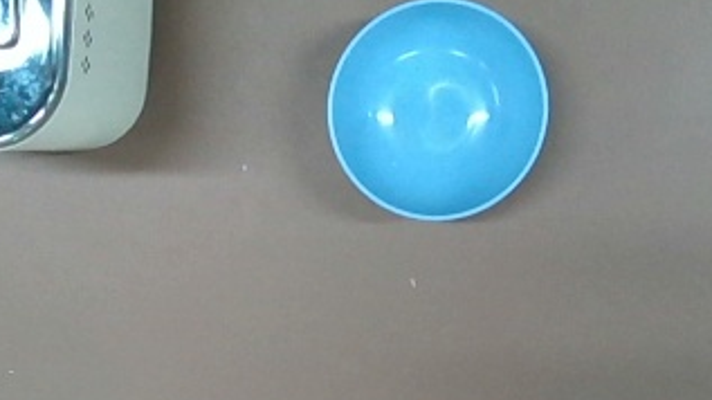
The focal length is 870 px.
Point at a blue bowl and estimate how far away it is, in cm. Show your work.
Location: (441, 88)
Edges: (329, 108), (546, 108)
Size in the image = 546 - 329 = 217 px
Real size ~ 13.6 cm
Distance from the camera = focal length * real size / size in the image = 870 * 13.6 / 217 = 54.5 cm
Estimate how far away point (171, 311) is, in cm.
61.6
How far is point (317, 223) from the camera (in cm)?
60.3
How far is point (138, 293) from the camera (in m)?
0.616
